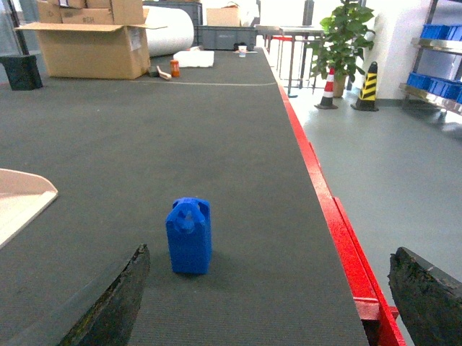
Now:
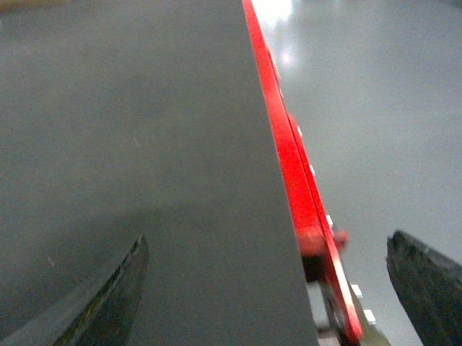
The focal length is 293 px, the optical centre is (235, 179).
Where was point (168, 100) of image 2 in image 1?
[222, 167]
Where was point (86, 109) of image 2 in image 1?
[149, 162]
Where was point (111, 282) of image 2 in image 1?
on the gripper
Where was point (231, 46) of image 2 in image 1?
[275, 135]
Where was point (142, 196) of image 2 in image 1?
hidden
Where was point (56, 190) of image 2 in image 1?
[123, 223]
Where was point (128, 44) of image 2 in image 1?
[185, 118]
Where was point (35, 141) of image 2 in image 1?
[103, 180]
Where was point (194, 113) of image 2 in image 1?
[247, 181]
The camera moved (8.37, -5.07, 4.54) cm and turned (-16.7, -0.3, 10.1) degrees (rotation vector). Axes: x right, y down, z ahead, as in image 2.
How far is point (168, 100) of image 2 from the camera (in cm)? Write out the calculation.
In image 1: (222, 167)
Lens distortion: small
With the camera's turn undone = (222, 167) rotated by (16.7, 0.3, -10.1) degrees = (213, 81)
Parallax in x = 213 - 168 = 45 px
Pixels from centre = 213 - 235 = -22 px
Depth = (focal length · move right - pixels from centre · move ahead) / parallax = (293 · 8.37 - (-22) · 4.54) / 45 = (2452.41 - (-99.88)) / 45 = 2552.29 / 45 = 56.7 cm
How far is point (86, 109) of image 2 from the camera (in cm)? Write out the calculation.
In image 1: (149, 162)
Lens distortion: small
With the camera's turn undone = (149, 162) rotated by (16.7, 0.3, -10.1) degrees = (137, 89)
Parallax in x = 137 - 86 = 51 px
Pixels from centre = 137 - 235 = -98 px
Depth = (focal length · move right - pixels from centre · move ahead) / parallax = (293 · 8.37 - (-98) · 4.54) / 51 = (2452.41 - (-444.92)) / 51 = 2897.33 / 51 = 56.8 cm
